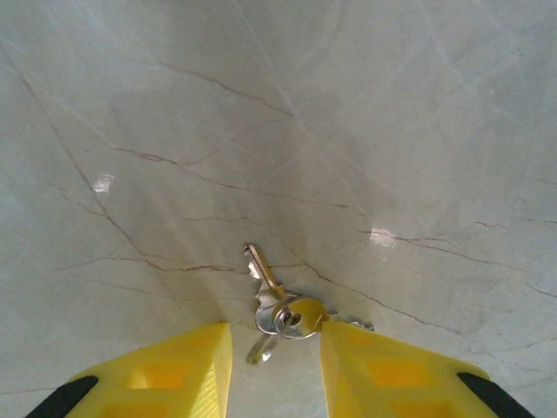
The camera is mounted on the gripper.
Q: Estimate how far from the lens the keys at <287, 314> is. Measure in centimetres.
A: It's about 8.8 cm away.
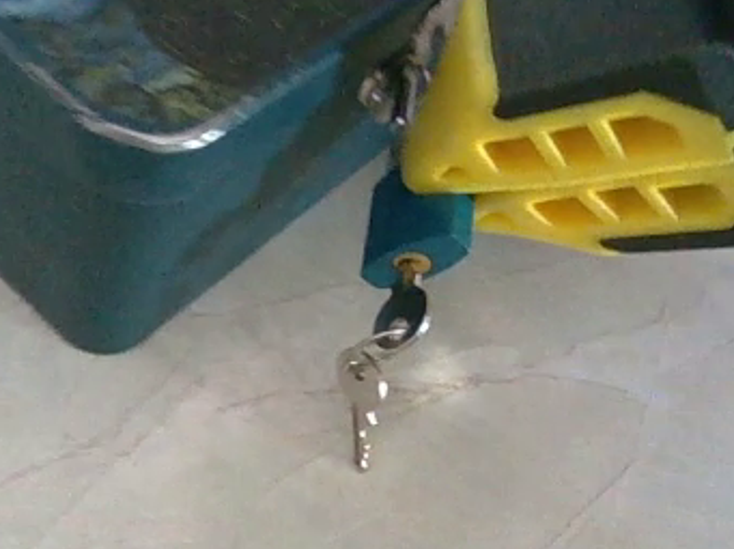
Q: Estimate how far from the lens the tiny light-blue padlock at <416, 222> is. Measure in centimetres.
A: It's about 16.9 cm away.
